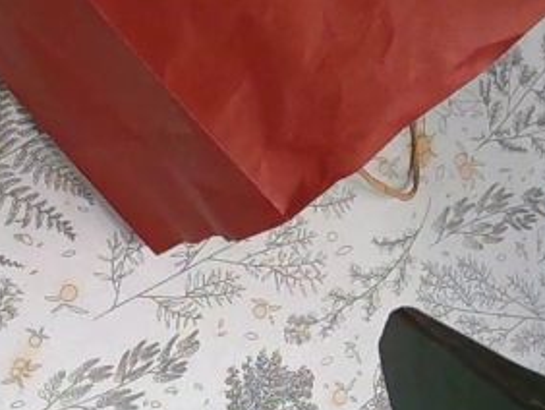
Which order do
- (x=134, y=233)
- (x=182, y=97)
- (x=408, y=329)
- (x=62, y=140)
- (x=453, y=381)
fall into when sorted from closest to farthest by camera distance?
(x=453, y=381) → (x=408, y=329) → (x=182, y=97) → (x=62, y=140) → (x=134, y=233)

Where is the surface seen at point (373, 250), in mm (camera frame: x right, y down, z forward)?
(58, 27, 452)

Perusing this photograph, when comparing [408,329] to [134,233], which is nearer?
[408,329]

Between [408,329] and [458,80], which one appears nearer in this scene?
[408,329]

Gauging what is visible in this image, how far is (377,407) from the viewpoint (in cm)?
44.8

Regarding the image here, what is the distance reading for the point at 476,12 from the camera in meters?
0.26

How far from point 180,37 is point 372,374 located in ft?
0.88

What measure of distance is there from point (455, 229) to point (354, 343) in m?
0.10

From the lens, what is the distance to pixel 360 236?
1.468 ft

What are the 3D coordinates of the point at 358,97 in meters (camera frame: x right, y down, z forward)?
(0.028, -0.035, 0.256)

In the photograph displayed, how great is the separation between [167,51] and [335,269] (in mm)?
221

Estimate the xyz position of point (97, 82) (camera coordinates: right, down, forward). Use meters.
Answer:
(-0.066, -0.046, 0.277)

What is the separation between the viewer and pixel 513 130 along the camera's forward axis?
516mm

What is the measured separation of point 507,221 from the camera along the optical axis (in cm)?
50.9

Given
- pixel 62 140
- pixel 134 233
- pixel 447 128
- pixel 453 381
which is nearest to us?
pixel 453 381

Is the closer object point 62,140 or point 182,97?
point 182,97

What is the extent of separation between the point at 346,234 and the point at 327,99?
0.20 metres

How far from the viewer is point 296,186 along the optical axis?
0.27 metres

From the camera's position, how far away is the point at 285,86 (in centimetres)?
25.3

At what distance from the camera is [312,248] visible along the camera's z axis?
42.9 cm

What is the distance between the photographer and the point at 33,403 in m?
0.34

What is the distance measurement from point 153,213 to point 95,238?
0.152 ft
